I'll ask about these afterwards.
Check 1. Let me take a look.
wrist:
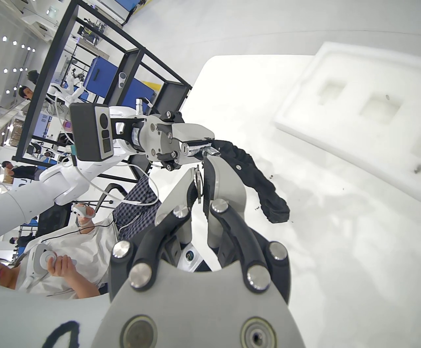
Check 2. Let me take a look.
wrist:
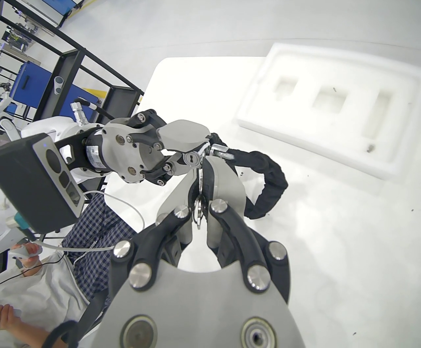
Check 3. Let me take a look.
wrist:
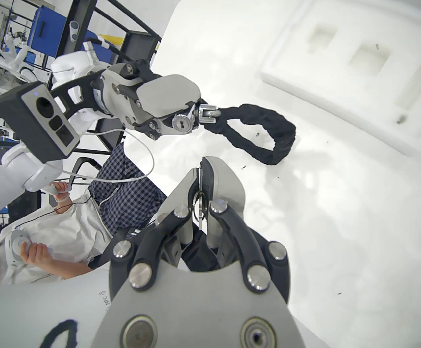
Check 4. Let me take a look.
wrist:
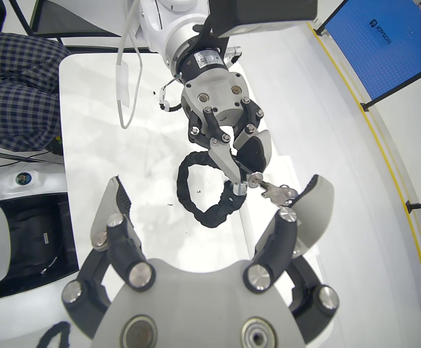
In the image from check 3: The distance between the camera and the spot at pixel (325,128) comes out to 289 mm.
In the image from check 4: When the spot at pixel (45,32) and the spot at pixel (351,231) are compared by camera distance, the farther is the spot at pixel (351,231).
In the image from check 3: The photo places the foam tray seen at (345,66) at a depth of 246 mm.
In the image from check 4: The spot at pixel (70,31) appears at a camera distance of 642 mm.
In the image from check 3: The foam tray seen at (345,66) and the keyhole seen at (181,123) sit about 314 mm from each other.
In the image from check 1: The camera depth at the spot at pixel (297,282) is 286 mm.
